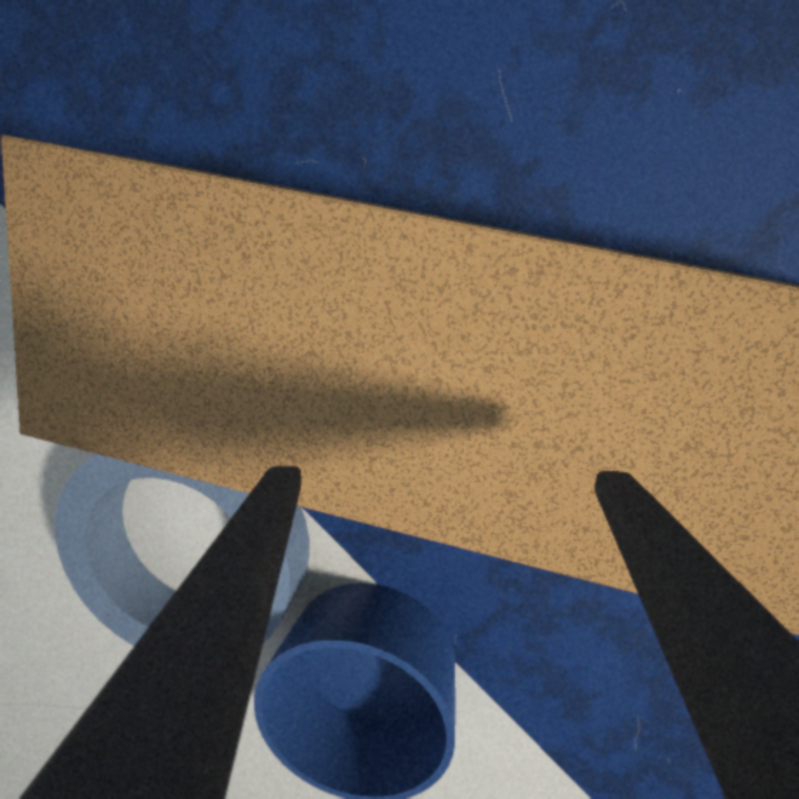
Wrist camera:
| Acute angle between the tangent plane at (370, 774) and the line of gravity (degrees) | 4 |
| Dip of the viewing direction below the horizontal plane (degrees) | 69 |
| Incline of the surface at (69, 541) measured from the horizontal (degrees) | 0 |
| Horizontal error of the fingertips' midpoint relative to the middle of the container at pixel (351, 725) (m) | 0.143 |
